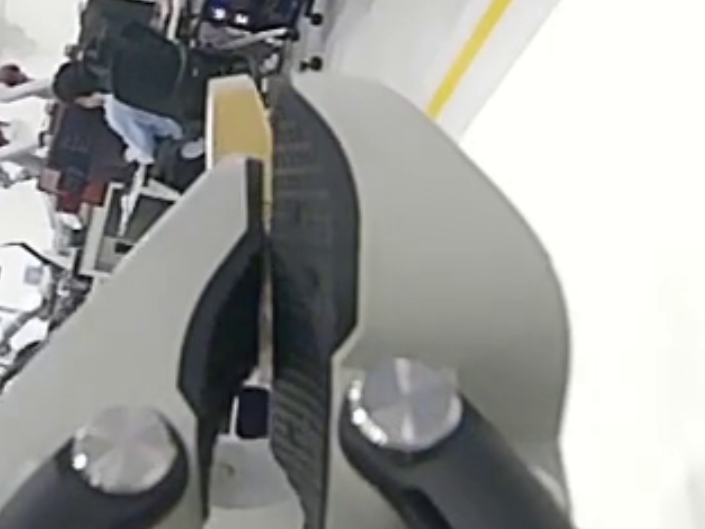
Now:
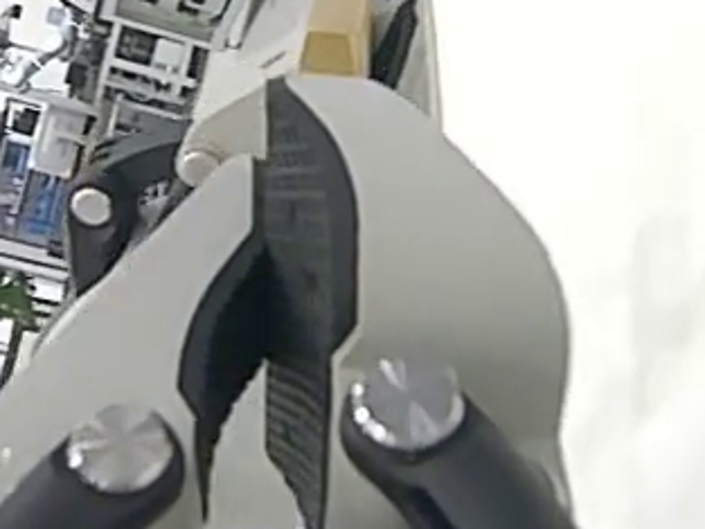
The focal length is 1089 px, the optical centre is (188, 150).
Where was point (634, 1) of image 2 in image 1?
out of view
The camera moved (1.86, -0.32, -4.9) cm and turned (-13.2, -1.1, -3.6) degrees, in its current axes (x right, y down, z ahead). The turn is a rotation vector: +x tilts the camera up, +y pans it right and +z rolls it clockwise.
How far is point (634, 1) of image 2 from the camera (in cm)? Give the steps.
Same point in image 1: out of view, so can't triangulate
Depth by eye ≈ 38.0 cm
